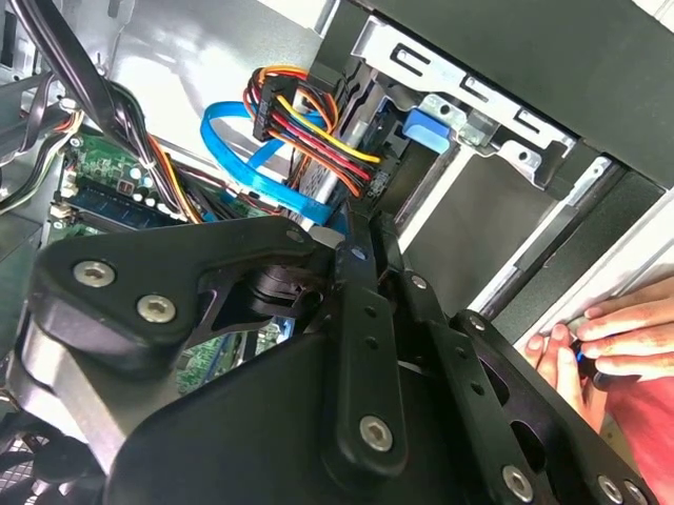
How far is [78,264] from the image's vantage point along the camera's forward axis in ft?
0.238

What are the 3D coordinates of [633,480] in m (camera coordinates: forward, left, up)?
(0.087, -0.063, -0.049)

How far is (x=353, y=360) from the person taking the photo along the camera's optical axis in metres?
0.078

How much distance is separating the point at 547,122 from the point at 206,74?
0.228m

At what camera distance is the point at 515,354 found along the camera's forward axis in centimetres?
11.7

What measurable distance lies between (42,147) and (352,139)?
243 millimetres

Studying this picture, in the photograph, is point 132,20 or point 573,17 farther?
point 132,20

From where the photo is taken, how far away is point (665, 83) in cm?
12.8

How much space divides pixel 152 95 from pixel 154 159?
8.0 centimetres

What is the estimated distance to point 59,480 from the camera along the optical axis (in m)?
0.308

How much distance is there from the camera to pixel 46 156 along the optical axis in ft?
0.941

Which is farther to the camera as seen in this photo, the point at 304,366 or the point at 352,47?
the point at 352,47

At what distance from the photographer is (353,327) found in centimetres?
8.6

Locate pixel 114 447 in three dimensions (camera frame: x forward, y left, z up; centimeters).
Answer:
(6.3, 3.4, -3.0)

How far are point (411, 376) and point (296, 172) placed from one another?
0.175 m

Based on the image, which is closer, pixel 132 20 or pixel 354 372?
pixel 354 372

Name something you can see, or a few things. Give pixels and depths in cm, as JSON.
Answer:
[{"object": "disk", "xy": [385, 158], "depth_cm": 15.2}, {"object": "cage", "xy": [496, 137], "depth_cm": 15.3}, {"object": "blue latch", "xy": [432, 126], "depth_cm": 14.5}]

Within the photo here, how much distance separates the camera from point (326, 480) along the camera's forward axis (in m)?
0.062
